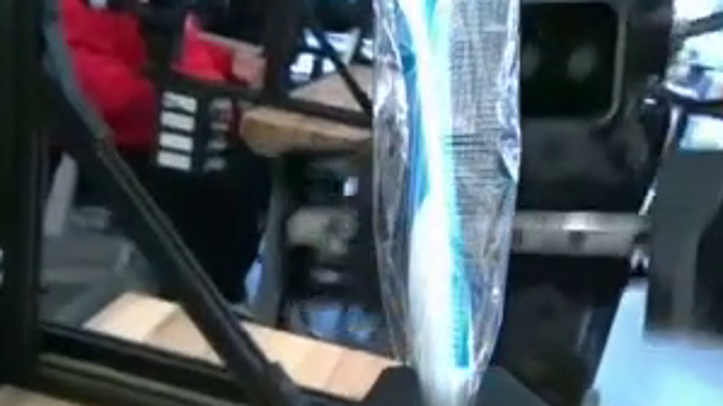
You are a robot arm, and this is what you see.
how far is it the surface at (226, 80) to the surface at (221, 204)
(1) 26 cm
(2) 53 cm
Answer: (1) 26 cm
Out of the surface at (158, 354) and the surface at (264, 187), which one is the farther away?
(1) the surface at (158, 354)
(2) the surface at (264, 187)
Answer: (2) the surface at (264, 187)
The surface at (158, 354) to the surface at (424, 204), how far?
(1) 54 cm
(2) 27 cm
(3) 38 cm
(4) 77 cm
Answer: (1) 54 cm
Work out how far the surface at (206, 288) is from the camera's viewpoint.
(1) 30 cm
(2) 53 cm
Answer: (2) 53 cm
